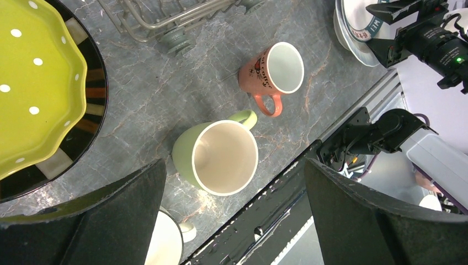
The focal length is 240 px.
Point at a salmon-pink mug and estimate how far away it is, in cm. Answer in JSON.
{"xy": [259, 83], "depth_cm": 33.1}
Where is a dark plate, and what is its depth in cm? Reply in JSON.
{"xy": [31, 178], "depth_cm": 22.8}
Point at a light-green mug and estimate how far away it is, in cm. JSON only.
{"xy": [215, 151], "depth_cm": 33.6}
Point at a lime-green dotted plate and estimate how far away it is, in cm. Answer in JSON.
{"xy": [43, 63], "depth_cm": 23.1}
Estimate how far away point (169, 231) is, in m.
0.27
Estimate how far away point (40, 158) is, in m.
0.22
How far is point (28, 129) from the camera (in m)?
0.23
